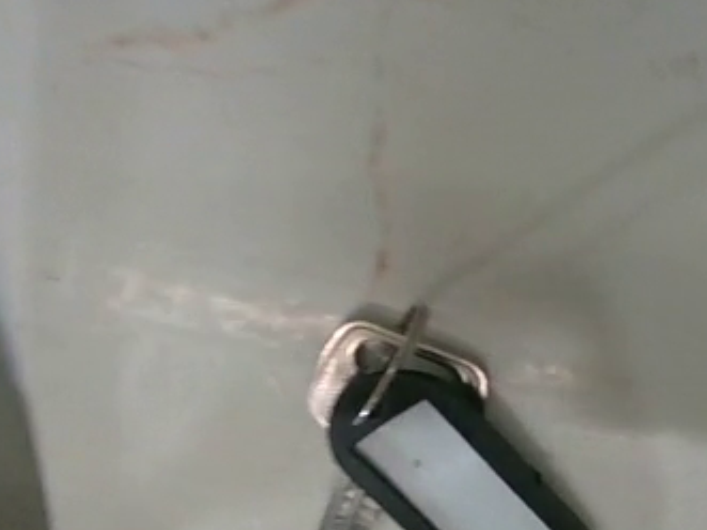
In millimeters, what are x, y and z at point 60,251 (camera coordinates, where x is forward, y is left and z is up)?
(128, 43, 2)

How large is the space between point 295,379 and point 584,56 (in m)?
0.060

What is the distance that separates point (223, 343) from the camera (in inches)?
4.92

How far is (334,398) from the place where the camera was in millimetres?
122

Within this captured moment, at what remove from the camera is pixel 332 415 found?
4.73 inches

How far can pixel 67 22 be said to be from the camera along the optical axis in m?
0.115

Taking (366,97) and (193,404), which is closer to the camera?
(366,97)

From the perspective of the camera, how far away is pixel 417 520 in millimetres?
122

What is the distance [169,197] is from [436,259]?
0.038 metres

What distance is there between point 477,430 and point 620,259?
30mm

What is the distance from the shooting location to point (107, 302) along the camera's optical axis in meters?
0.128

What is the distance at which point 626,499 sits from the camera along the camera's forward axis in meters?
0.114

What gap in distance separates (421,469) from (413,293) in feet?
0.089

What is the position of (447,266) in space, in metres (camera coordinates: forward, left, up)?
(0.111, -0.012, 0.000)

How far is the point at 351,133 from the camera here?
10.8cm

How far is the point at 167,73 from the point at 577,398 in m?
0.069

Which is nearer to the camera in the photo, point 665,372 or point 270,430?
point 665,372

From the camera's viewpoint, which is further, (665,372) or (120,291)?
(120,291)

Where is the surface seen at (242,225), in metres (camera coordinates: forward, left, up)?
(0.117, 0.015, 0.005)

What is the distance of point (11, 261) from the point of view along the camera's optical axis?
0.131 m

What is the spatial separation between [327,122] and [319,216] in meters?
0.012
